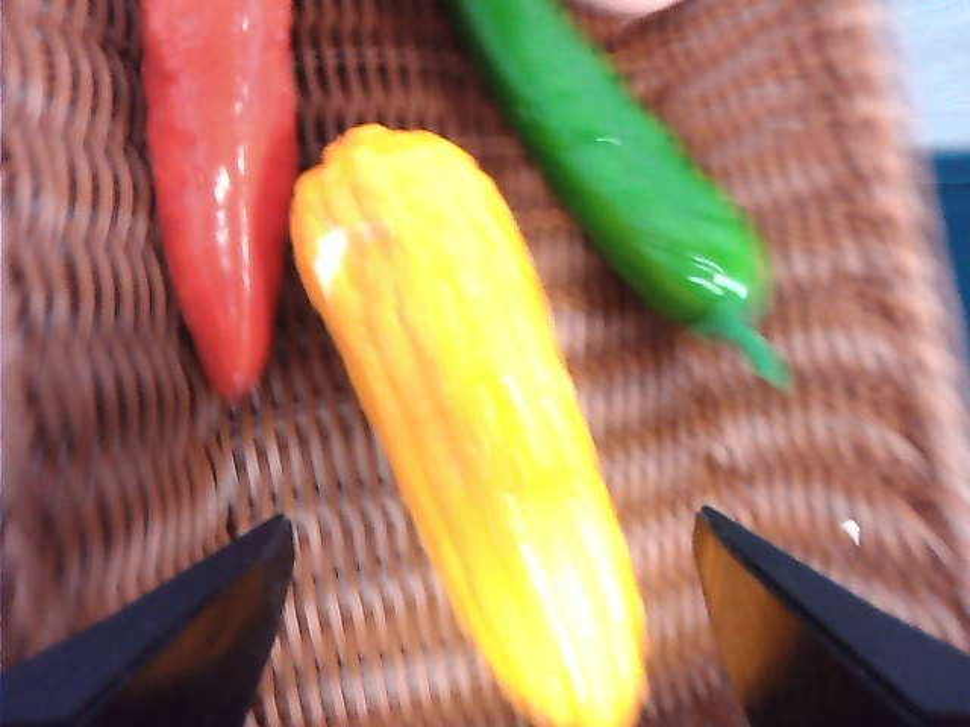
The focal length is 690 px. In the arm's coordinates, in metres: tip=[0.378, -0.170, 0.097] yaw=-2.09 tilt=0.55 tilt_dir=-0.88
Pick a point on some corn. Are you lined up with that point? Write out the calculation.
Corn: at (472, 456)
Going straight down, the gripper lands at: (484, 523)
Gap right in the image ≈ -0.003 m
Gap up in the image ≈ 0.013 m
Image right, in the arm's axes = (cos(yaw), sin(yaw)) = (cos(-2.09), sin(-2.09)) = (-0.496, -0.868)
Image up, in the arm's axes = (-sin(yaw), cos(yaw)) = (0.868, -0.496)
Move = gap right × image right + gap up × image up = -0.003 × (-0.496, -0.868) + 0.013 × (0.868, -0.496) = (0.013, -0.004) m
Goal = tip + move = (0.378, -0.170) + (0.013, -0.004) = (0.391, -0.174) m
Length of the move = √(0.013² + (-0.004)²) = 0.014 m
Lined up (within 0.02 m)? 0.014 < 0.02, so yes
